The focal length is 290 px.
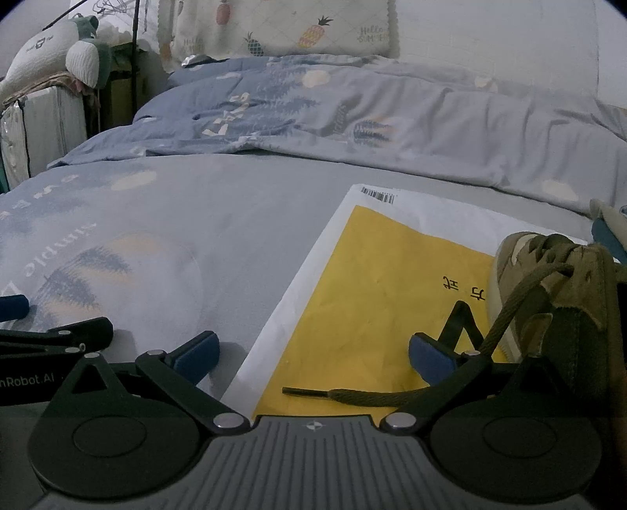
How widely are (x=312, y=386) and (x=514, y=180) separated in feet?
1.973

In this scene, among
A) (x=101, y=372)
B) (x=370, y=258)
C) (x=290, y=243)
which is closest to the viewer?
(x=101, y=372)

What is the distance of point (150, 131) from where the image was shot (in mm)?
683

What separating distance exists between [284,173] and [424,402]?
379mm

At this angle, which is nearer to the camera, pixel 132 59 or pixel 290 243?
pixel 290 243

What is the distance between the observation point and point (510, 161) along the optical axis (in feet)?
1.777

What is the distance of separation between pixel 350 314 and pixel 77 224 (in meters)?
0.327

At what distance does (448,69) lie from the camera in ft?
2.627

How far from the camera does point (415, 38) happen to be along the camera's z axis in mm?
862

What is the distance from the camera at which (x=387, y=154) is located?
1.718ft

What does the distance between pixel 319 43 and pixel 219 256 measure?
1139 millimetres

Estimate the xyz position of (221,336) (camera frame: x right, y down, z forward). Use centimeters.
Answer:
(-5.0, 3.8, 15.0)

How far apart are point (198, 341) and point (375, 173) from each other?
1.266ft

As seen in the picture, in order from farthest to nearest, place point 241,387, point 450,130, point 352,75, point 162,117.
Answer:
point 162,117 → point 352,75 → point 450,130 → point 241,387

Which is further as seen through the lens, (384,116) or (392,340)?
(384,116)

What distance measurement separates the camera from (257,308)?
170 millimetres

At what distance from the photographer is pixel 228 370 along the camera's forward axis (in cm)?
13.2

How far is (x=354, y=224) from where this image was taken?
0.757ft

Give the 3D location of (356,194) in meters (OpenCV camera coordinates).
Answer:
(0.041, -0.070, 0.279)

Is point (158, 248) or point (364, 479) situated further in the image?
point (158, 248)

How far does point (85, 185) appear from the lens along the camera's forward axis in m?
0.387

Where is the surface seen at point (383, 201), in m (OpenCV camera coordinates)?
(0.067, -0.062, 0.276)

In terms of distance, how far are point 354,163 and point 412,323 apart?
36.5 cm
